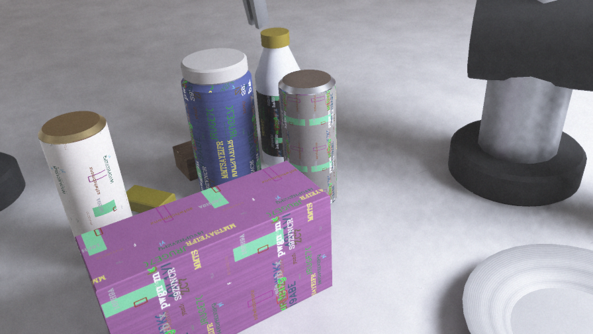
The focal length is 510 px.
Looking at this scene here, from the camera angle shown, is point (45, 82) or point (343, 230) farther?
point (45, 82)

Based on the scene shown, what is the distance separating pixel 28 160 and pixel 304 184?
1.390 ft

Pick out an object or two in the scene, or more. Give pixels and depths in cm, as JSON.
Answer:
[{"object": "block", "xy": [147, 198], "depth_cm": 53.0}, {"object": "can", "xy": [310, 126], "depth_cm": 46.7}, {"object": "box", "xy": [214, 256], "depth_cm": 34.7}]

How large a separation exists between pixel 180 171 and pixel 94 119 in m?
0.188

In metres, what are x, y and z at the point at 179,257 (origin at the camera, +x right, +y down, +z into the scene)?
(-0.076, 0.059, 0.333)

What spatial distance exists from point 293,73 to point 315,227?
0.544 feet

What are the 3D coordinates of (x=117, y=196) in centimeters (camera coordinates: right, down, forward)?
(-15.5, 2.5, 44.4)

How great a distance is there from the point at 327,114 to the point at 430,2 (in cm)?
82.2

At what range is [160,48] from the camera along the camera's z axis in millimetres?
993

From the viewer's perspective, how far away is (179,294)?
346 millimetres

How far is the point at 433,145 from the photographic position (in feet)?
2.038

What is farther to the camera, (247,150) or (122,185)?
(247,150)

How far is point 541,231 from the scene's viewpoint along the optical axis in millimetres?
477

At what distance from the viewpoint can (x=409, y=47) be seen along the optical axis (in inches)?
36.28

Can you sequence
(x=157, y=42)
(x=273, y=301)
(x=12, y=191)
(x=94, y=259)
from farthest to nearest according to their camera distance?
(x=157, y=42) → (x=12, y=191) → (x=273, y=301) → (x=94, y=259)

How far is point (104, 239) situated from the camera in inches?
13.85

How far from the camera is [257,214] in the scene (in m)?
0.367

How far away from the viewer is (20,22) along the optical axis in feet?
3.975
